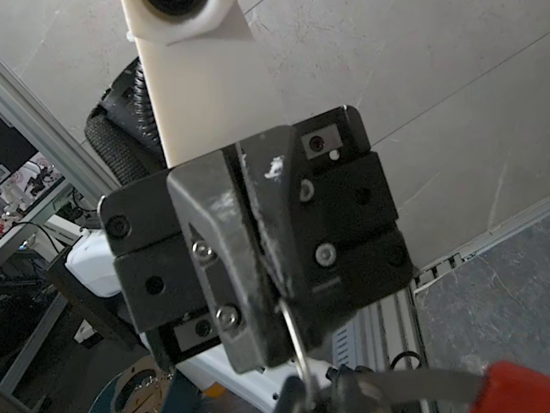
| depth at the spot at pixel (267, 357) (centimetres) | 10.5 |
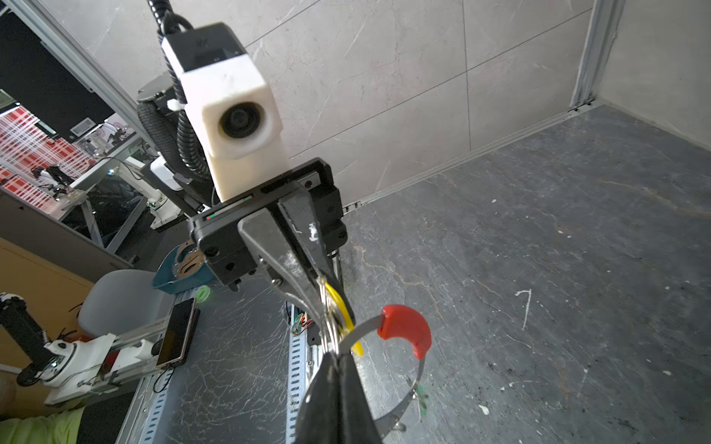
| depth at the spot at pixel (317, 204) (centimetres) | 18.5 |
